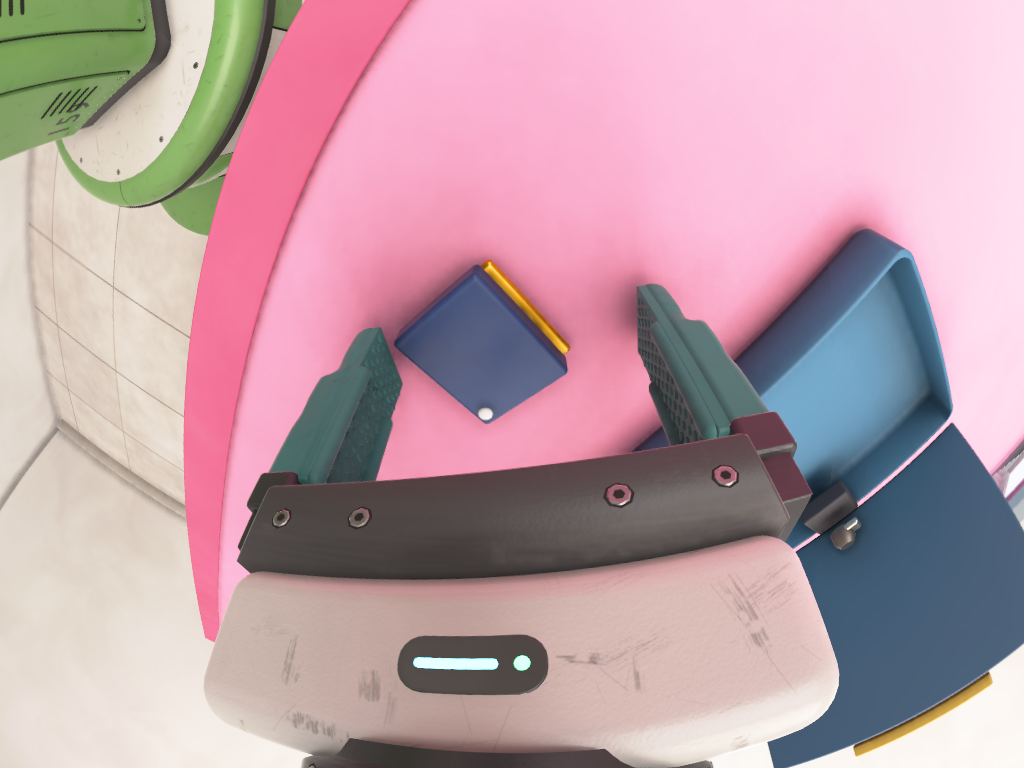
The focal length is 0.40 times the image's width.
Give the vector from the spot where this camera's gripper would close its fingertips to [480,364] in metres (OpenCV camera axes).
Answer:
(-0.012, 0.010, 0.003)

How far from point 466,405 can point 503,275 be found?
0.06 metres

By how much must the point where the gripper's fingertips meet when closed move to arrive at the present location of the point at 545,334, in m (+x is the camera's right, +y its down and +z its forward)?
(0.013, -0.002, 0.007)

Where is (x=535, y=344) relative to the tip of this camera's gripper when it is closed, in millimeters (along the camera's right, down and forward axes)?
(9, 3, -2)

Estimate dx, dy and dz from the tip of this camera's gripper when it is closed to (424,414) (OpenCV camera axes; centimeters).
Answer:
(-4.1, 3.2, 3.7)

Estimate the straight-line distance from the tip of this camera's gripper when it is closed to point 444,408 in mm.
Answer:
55

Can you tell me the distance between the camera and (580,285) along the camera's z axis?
0.15m

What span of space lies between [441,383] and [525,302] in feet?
0.15

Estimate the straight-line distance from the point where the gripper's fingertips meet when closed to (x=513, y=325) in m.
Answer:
0.008

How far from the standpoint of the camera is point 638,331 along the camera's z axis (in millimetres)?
145

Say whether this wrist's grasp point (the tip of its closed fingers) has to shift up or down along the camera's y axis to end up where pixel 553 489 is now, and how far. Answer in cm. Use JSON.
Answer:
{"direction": "down", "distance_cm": 3.4}

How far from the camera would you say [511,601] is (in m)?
0.05

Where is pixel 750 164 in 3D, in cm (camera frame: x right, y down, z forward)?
(8.7, -8.0, 11.8)

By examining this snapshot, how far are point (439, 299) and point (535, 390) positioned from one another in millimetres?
52

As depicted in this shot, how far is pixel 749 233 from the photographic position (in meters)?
0.13

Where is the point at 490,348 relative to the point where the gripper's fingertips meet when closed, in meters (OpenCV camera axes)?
(-0.008, 0.005, -0.001)

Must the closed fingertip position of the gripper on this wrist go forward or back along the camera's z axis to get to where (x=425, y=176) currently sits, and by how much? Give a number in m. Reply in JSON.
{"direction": "back", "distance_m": 0.026}

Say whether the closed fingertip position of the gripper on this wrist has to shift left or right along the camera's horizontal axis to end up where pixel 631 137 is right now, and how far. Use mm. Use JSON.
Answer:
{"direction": "right", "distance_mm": 40}

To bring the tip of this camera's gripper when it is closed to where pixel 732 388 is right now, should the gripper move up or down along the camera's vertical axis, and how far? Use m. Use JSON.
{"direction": "down", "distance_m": 0.019}

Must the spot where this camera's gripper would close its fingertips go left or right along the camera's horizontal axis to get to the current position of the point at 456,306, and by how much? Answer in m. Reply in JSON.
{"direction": "left", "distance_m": 0.019}
